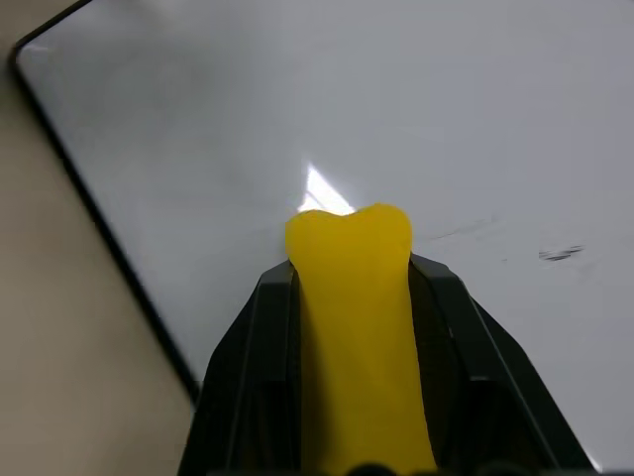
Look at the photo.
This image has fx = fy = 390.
The faint stroke at (467, 229) is at a depth of 0.115 m.
The distance between the lens and the spot at (272, 215) is 0.124 m.
The range from the camera to the eraser at (351, 288) is 0.089 m.
In the depth comparison of the spot at (488, 250) and the spot at (60, 166), the closer one is the spot at (488, 250).
The spot at (395, 347) and the faint stroke at (467, 229) are 0.049 m apart.
Between the spot at (141, 213) and the spot at (299, 253), the one lying at greater depth is the spot at (141, 213).
